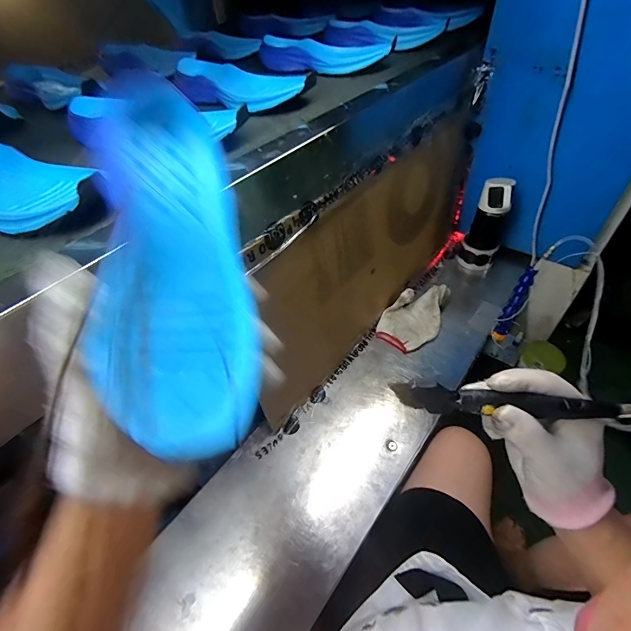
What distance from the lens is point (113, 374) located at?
0.595 feet

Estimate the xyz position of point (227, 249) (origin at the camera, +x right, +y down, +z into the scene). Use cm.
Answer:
(-6.2, -4.6, 24.7)

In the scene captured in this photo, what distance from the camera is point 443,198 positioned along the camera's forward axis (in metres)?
0.767

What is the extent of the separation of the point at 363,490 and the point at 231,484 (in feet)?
0.656

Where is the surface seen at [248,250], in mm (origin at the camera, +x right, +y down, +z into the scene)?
(-74, -72, 392)

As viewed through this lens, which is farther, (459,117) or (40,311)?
(459,117)

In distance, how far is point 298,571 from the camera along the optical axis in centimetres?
46.3

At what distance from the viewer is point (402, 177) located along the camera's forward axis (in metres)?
0.601

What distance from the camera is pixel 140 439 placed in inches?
6.82

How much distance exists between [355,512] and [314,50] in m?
0.724

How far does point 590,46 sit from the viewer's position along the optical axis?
569mm

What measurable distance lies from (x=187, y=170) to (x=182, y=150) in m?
0.016

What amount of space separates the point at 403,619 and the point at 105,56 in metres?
0.932

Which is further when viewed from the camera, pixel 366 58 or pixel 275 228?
pixel 366 58

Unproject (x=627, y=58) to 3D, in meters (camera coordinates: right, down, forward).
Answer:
(0.502, -0.413, 0.570)

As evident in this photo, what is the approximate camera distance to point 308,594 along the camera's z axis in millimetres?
446

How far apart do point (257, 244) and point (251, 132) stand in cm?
15.0

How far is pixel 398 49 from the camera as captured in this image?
24.89 inches

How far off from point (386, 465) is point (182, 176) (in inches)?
19.27

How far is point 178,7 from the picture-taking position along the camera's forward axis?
1009mm

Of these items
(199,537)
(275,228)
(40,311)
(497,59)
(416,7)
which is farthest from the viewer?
(416,7)

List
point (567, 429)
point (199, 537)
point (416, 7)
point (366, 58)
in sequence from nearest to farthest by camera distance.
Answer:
point (567, 429) → point (199, 537) → point (366, 58) → point (416, 7)

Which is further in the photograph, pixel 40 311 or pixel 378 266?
pixel 378 266
